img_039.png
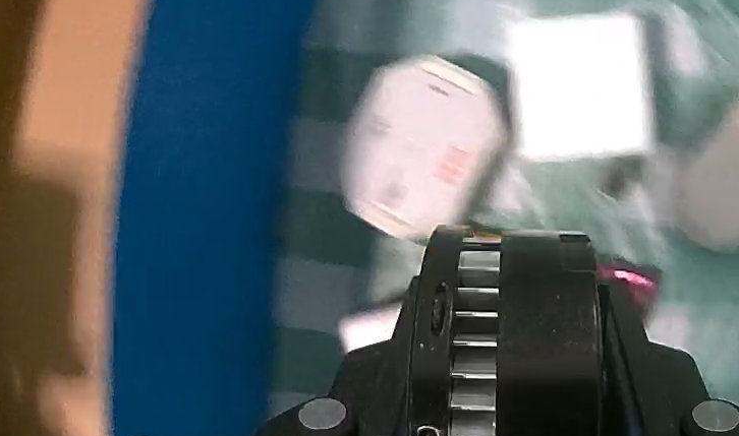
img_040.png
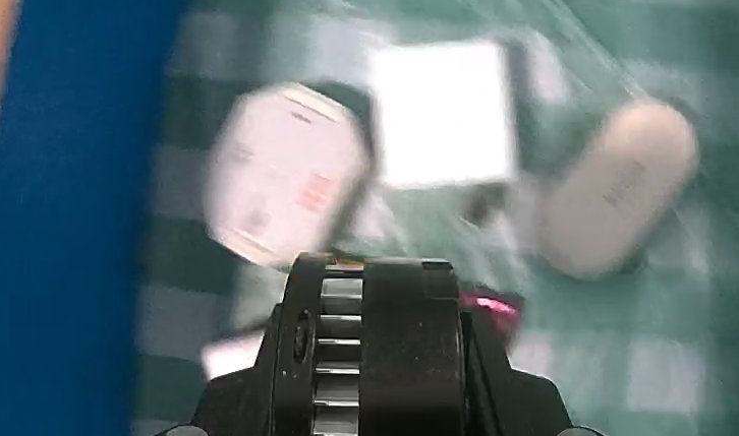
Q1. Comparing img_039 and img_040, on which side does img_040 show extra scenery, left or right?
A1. right

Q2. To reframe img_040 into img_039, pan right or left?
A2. left

